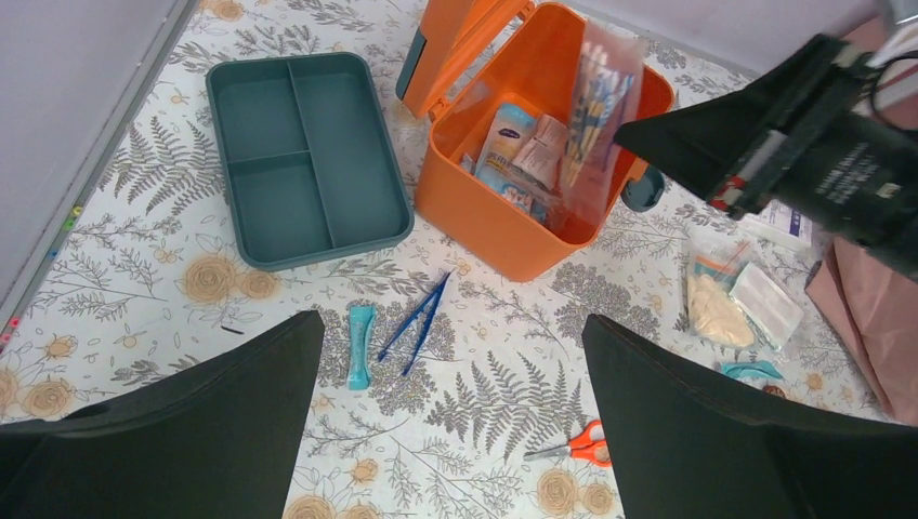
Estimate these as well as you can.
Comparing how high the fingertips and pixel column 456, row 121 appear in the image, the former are lower.
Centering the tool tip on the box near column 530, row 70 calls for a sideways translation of 78 mm to the right.
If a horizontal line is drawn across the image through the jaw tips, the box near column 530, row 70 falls above it.
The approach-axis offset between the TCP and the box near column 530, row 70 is 411 mm.
